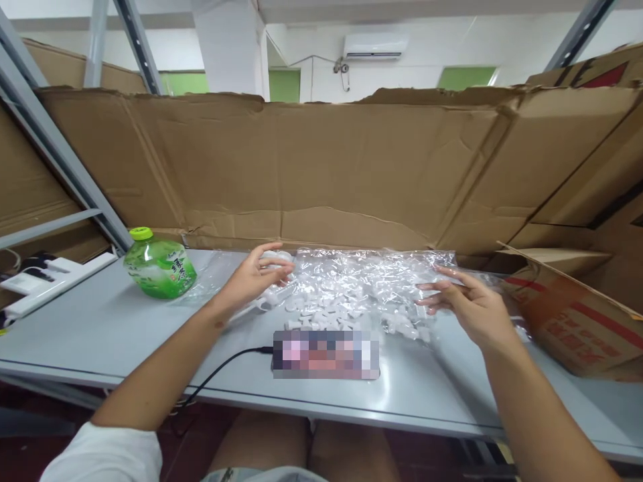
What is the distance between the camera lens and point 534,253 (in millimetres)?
494

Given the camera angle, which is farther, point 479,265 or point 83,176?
point 479,265

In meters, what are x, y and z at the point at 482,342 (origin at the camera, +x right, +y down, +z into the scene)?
(0.195, 0.165, 0.288)

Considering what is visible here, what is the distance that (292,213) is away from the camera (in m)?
0.548

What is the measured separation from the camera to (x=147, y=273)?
1.134ft

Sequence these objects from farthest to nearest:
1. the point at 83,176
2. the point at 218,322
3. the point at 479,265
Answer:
the point at 479,265 > the point at 83,176 > the point at 218,322

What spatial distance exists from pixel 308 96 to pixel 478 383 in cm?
378.8

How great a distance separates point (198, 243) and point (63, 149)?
1.247 feet

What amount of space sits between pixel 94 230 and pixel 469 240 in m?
1.002

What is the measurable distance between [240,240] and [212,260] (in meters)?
0.106

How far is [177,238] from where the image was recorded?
0.575 metres

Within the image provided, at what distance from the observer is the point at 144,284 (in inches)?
14.53

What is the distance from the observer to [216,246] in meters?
0.590

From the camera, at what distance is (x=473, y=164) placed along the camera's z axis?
441 millimetres

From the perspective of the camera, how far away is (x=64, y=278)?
1.346 feet

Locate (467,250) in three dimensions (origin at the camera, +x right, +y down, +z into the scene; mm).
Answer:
(361, 33, 581)

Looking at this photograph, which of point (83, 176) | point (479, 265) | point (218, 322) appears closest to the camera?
point (218, 322)

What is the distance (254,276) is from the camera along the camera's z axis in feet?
0.933

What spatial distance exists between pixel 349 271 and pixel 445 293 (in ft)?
0.728

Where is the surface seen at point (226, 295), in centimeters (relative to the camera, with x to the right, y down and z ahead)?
(-12.5, 9.2, 26.1)

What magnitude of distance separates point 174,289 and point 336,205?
43.7 centimetres

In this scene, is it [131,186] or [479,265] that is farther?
[479,265]
